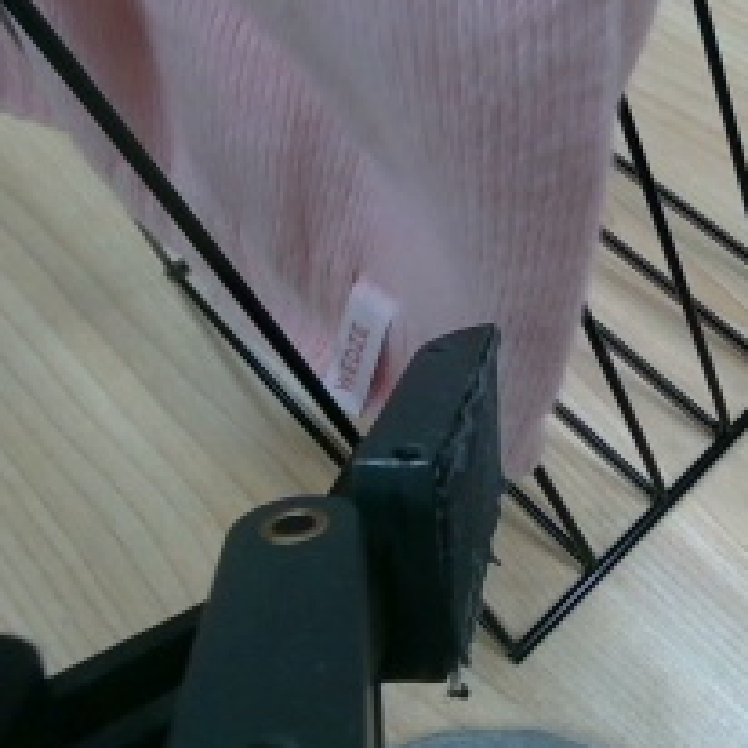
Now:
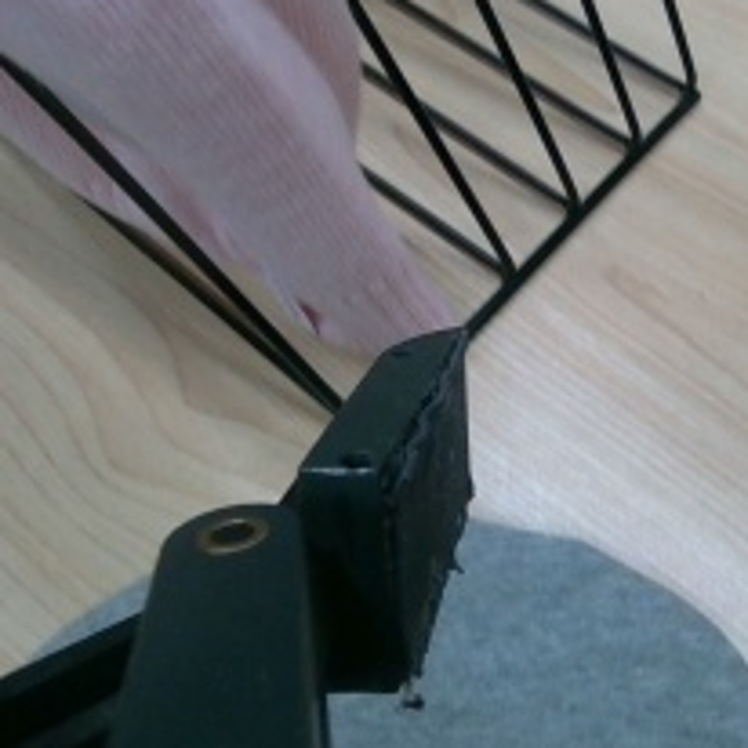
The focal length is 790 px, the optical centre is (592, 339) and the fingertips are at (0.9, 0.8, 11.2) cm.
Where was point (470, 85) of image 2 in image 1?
[641, 305]
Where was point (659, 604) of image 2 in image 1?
out of view
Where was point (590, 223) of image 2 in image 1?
[737, 448]
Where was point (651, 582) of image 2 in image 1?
out of view
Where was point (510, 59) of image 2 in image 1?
[680, 282]
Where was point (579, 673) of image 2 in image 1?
out of view
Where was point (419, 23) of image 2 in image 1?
[604, 245]
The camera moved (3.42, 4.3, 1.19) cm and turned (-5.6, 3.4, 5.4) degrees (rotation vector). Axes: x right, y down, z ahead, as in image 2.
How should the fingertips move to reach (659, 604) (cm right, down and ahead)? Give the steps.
Match in image 1: out of view, so can't triangulate
Estimated depth ~ 19.6 cm
Right of the camera = (x - centre x) * depth / focal length = (659 - 592) * 19.6 / 790 = 1.7 cm
Down from the camera = (y - centre y) * depth / focal length = (604 - 339) * 19.6 / 790 = 6.6 cm
Offset = (right, down, depth) - fingertips = (1.7, 6.6, 19.6) - (0.9, 0.8, 11.2) = (0.8, 5.8, 8.4) cm
Between the fingers? no
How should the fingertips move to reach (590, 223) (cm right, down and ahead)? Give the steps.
Match in image 1: (737, 448)
Lens distortion: small
Corrected for the turn = (737, 448) rotated by (5.6, -3.4, -5.4) degrees = (694, 358)
Disparity in y = 358 - 223 = 135 px
Pixels from centre = 358 - 339 = 19 px
Depth = (focal length * move down - pixels from centre * move ahead) / disparity = (790 * 4.3 - 19 * 1.19) / 135 = (3397 - 22.61) / 135 = 3374.39 / 135 = 25.0 cm
Right of the camera = (x - centre x) * depth / focal length = (590 - 592) * 25.0 / 790 = -0.1 cm
Down from the camera = (y - centre y) * depth / focal length = (223 - 339) * 25.0 / 790 = -3.7 cm
Offset = (right, down, depth) - fingertips = (-0.1, -3.7, 25.0) - (0.9, 0.8, 11.2) = (-1.0, -4.5, 13.8) cm
Between the fingers? no
